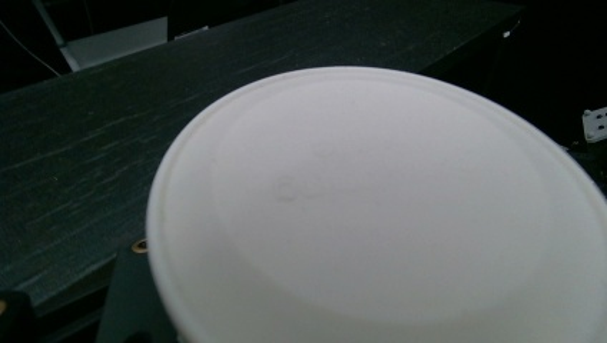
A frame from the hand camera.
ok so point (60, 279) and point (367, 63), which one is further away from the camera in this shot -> Point (367, 63) is more distant.
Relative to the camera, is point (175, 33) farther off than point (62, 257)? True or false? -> True
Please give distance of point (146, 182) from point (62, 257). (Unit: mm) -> That's roughly 46 mm.
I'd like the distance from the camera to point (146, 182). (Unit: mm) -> The camera is 154 mm from point (146, 182).
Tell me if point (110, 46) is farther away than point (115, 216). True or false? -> True
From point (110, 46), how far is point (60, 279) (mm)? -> approx 1932 mm
